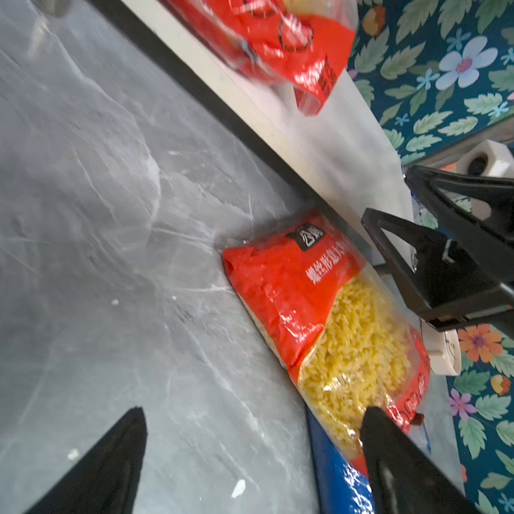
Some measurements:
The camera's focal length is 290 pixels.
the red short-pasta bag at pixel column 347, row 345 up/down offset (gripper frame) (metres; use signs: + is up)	-0.08
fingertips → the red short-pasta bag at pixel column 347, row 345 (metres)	0.17
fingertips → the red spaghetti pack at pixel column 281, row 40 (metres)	0.18
